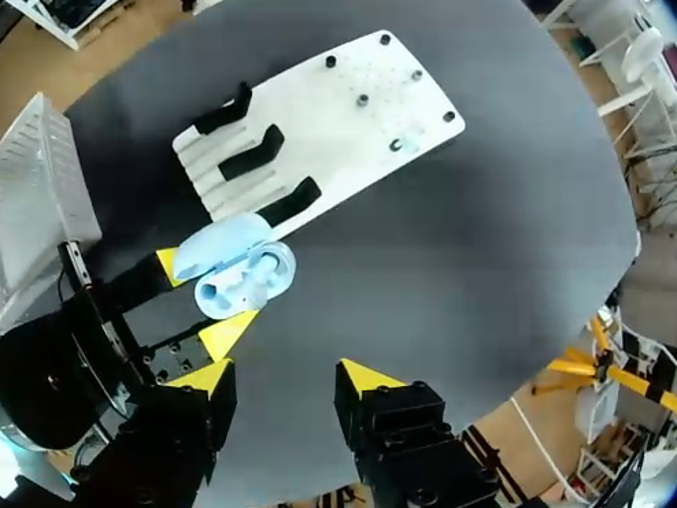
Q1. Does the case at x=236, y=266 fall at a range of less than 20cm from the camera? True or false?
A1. True

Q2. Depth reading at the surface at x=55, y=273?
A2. Roughly 23.1cm

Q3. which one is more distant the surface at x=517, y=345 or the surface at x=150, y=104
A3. The surface at x=517, y=345

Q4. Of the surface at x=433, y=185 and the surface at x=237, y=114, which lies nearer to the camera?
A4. The surface at x=237, y=114

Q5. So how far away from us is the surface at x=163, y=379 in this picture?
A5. Roughly 13.2cm

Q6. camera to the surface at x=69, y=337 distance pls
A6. Roughly 10.6cm

